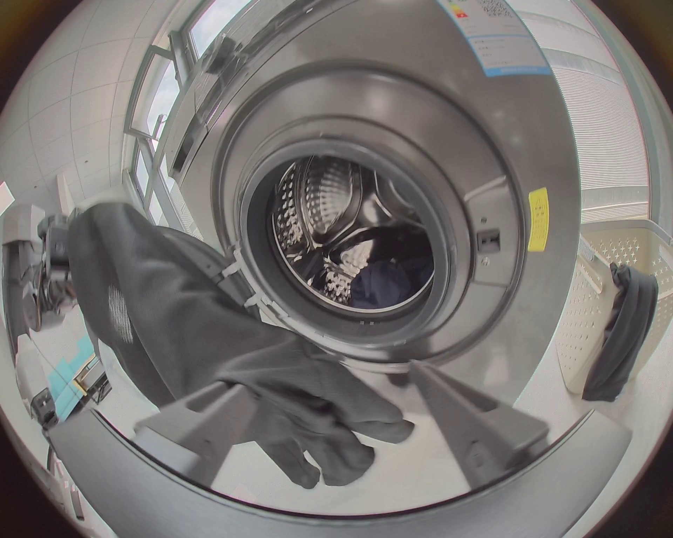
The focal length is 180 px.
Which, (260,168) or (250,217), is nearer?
(260,168)

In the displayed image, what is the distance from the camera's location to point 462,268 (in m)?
0.162

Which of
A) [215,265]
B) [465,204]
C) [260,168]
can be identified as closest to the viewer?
[465,204]

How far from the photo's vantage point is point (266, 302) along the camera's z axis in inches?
14.65

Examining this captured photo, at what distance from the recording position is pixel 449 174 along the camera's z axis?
0.421ft

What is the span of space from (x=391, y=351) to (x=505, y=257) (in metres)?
0.219

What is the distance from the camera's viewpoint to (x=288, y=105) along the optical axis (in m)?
0.148

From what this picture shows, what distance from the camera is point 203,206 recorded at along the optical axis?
291 millimetres

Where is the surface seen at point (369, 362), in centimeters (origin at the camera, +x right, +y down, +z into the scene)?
(6.3, 18.0, 32.2)

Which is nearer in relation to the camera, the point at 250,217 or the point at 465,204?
the point at 465,204

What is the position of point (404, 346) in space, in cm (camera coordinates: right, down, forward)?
(10.4, 12.1, 25.8)

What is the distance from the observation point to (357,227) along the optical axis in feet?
1.659

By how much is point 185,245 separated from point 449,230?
393 millimetres

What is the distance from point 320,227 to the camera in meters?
0.571

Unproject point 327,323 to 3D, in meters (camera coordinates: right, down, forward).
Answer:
(-0.019, 0.107, 0.347)

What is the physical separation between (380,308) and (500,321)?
0.218m

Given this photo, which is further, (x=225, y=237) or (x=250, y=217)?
(x=225, y=237)

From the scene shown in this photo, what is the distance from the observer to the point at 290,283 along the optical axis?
1.226 feet

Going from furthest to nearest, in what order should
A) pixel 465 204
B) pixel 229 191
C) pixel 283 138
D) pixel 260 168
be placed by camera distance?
pixel 229 191
pixel 260 168
pixel 283 138
pixel 465 204

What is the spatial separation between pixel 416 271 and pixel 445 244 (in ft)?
0.798

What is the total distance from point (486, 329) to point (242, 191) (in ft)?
1.227

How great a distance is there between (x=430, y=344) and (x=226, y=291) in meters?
0.358

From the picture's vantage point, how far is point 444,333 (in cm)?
21.4
